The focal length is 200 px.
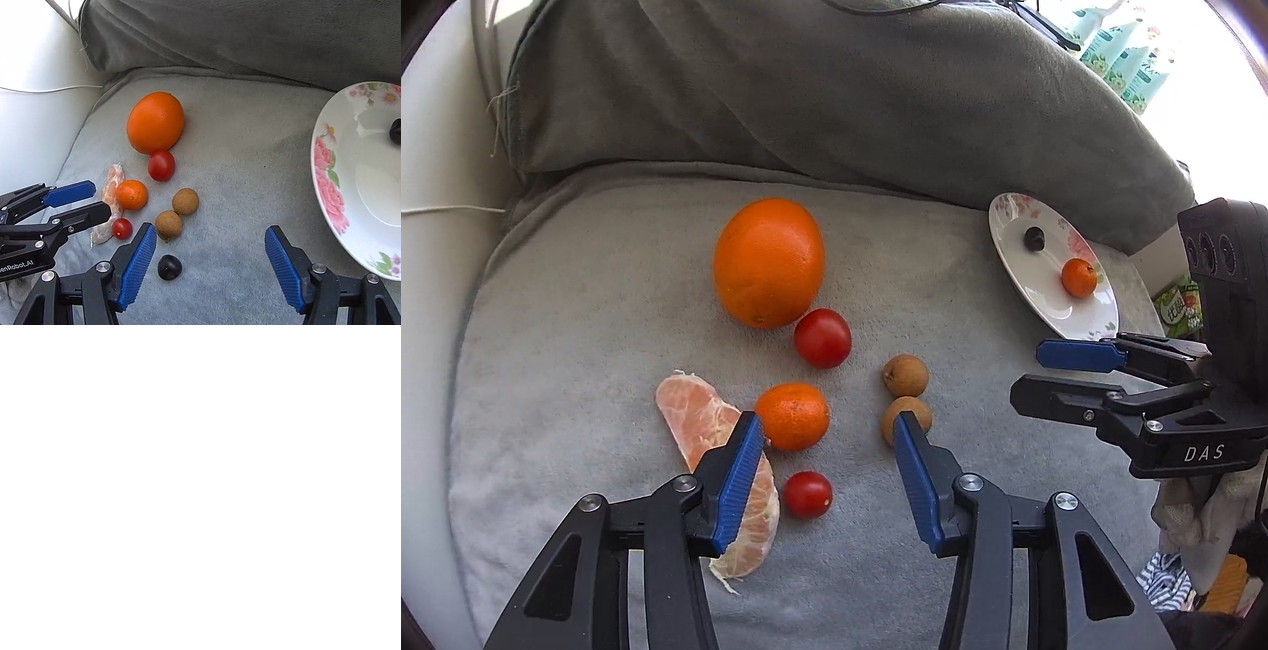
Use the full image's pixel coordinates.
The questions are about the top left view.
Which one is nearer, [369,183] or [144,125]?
[369,183]

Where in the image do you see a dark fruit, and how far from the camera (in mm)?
(169,266), 158 mm

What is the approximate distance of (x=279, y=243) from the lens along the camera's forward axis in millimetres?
90

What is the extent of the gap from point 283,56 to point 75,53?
0.398 metres

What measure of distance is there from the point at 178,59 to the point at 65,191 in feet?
0.780

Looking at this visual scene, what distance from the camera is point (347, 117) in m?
0.143

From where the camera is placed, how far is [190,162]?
0.712ft

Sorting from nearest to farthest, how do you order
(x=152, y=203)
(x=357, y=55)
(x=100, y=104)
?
1. (x=357, y=55)
2. (x=152, y=203)
3. (x=100, y=104)

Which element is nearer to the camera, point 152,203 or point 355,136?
point 355,136

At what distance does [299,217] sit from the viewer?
146 millimetres

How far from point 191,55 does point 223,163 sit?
0.157 m

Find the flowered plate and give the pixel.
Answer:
(381, 211)

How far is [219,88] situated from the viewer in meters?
0.250

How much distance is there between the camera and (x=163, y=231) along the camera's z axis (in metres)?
0.170

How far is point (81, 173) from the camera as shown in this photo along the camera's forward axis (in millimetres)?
307

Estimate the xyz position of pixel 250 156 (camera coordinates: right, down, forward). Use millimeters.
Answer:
(47, -5, 189)

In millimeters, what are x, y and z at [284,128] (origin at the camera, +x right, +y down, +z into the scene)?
(83, -35, 186)

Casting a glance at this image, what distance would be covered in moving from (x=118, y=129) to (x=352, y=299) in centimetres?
34.3

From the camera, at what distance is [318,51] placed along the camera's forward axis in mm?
147

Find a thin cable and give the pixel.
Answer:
(26, 91)
